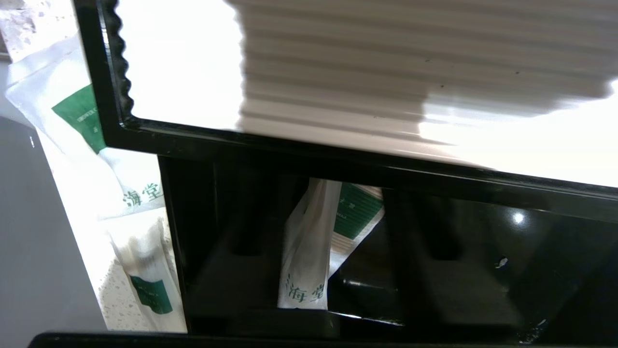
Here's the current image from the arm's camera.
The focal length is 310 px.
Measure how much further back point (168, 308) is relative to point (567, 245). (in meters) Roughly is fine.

0.05

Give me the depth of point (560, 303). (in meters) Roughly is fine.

0.18

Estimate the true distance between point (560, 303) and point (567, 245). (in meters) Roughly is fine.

0.04

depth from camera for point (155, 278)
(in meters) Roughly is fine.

0.20

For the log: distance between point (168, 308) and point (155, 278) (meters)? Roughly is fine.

0.03

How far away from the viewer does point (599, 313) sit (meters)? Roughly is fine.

0.16

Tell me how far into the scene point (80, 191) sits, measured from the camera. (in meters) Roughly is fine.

0.18

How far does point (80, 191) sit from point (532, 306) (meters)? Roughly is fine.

0.27

